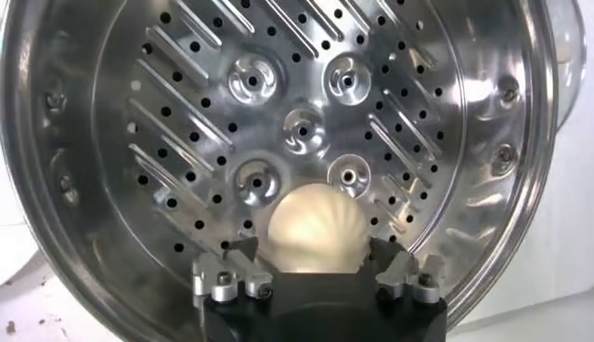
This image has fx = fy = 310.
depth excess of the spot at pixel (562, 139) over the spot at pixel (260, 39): 9.8 inches
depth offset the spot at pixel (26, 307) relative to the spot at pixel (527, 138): 5.0 inches
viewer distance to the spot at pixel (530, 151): 8.0 inches
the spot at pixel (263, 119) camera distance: 9.4 inches
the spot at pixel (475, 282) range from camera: 8.5 inches
